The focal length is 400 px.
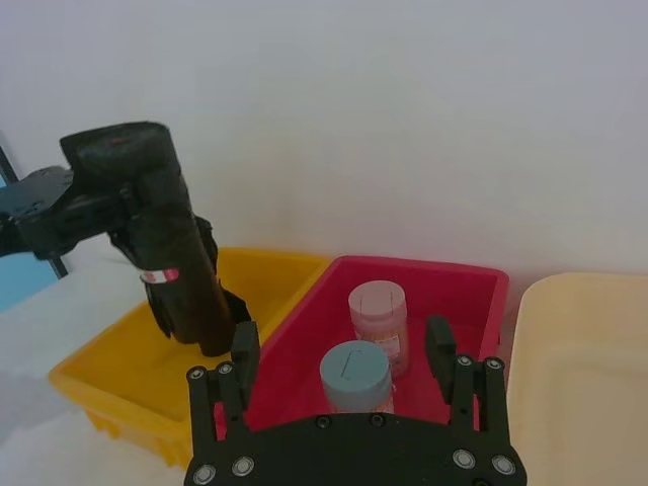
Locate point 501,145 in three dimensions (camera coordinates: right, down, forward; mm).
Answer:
(144, -80, 324)

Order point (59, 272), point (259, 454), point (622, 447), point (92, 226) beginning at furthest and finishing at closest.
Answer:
1. point (59, 272)
2. point (622, 447)
3. point (92, 226)
4. point (259, 454)

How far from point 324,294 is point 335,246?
0.236 ft

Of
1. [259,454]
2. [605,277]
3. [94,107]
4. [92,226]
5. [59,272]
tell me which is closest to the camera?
[259,454]

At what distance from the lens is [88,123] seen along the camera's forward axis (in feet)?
1.805

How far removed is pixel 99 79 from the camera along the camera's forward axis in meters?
0.499

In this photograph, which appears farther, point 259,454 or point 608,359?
point 608,359

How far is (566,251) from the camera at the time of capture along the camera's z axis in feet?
1.119

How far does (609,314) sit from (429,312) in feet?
0.503

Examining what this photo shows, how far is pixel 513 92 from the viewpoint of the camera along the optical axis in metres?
0.301

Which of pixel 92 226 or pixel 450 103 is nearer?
pixel 92 226

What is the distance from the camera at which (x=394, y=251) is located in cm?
42.2

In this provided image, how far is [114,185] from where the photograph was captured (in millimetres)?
210

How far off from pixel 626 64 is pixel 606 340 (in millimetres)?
224

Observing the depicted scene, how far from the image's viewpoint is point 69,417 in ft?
1.271

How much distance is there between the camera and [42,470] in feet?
1.131

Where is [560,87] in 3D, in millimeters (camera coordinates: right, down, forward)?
(170, -113, 286)

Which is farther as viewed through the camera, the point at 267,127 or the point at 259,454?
the point at 267,127

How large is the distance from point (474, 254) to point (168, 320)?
277 millimetres

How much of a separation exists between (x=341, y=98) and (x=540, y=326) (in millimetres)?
270

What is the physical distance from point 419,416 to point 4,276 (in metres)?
0.846

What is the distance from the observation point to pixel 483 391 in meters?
0.139

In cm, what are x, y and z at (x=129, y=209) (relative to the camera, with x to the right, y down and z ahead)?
(-10.6, -1.8, 21.4)
